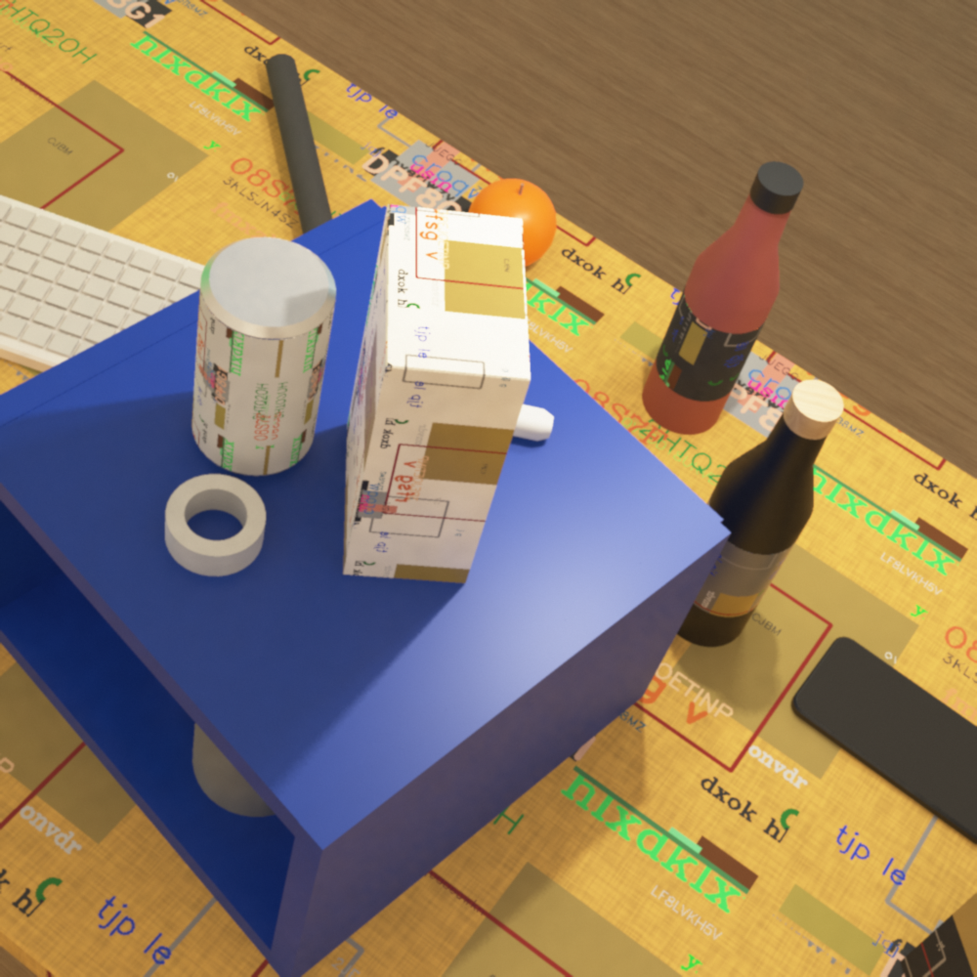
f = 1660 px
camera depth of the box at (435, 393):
74 centimetres
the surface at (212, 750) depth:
92 centimetres
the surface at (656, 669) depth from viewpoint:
105 centimetres
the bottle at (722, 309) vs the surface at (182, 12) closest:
the bottle at (722, 309)
